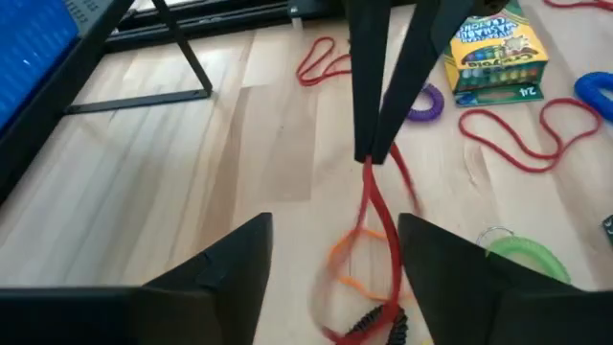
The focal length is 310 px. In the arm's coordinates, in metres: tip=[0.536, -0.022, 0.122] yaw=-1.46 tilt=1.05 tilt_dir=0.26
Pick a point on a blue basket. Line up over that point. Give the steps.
Blue basket: at (39, 30)
Spot straight below the gripper: (369, 316)
Offset right in the picture: about -0.150 m
Offset up in the picture: about 0.114 m
Picture right, in the arm's axes = (cos(yaw), sin(yaw)) = (cos(-1.46), sin(-1.46)) = (0.111, -0.994)
Picture up, in the arm's axes = (-sin(yaw), cos(yaw)) = (0.994, 0.111)
Move = offset right * picture right + offset up * picture up = -0.150 * (0.111, -0.994) + 0.114 * (0.994, 0.111) = (0.097, 0.162) m
Goal = tip + move = (0.536, -0.022) + (0.097, 0.162) = (0.633, 0.140) m
Distance to move = sqrt(0.097^2 + 0.162^2) = 0.189 m
Lined up already (within 0.02 m)? 0.189 >= 0.02, so no
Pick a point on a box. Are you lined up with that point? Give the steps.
Box: at (494, 56)
Spot straight below the gripper: (369, 316)
Offset right in the picture: about 0.136 m
Offset up in the picture: about 0.196 m
Picture right, in the arm's axes = (cos(yaw), sin(yaw)) = (cos(-1.46), sin(-1.46)) = (0.111, -0.994)
Picture up, in the arm's axes = (-sin(yaw), cos(yaw)) = (0.994, 0.111)
Move = offset right * picture right + offset up * picture up = 0.136 * (0.111, -0.994) + 0.196 * (0.994, 0.111) = (0.210, -0.113) m
Goal = tip + move = (0.536, -0.022) + (0.210, -0.113) = (0.746, -0.135) m
Distance to move = sqrt(0.210^2 + (-0.113)^2) = 0.238 m
Lined up (within 0.02 m)? 0.238 >= 0.02, so no
